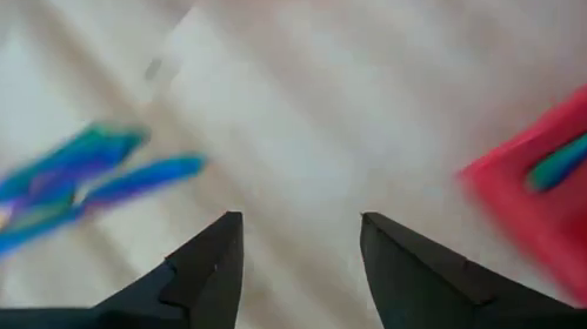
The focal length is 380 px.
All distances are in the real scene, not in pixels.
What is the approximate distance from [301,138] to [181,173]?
0.093 m

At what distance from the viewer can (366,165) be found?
258mm

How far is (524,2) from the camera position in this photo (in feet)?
0.818

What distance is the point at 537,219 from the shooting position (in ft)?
0.736

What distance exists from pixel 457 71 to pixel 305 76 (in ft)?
0.325

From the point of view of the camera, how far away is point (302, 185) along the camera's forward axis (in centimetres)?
26.4

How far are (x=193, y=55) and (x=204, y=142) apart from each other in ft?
0.220

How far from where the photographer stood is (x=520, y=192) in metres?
0.227

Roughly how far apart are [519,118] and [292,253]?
0.169 meters

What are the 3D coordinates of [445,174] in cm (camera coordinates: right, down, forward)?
(9.7, 0.6, 25.0)

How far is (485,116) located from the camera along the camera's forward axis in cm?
24.8

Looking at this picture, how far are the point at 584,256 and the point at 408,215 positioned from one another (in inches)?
3.72

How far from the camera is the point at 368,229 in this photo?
102mm

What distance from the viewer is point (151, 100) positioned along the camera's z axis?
288mm

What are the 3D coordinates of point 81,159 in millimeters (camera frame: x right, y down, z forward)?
(-170, -4, 295)

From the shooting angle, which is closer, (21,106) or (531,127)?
(531,127)

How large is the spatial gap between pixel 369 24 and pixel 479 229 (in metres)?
0.152

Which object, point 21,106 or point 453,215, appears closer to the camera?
point 453,215

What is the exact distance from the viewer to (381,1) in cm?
26.4

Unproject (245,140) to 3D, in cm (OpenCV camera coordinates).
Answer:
(-3.5, -1.7, 27.3)
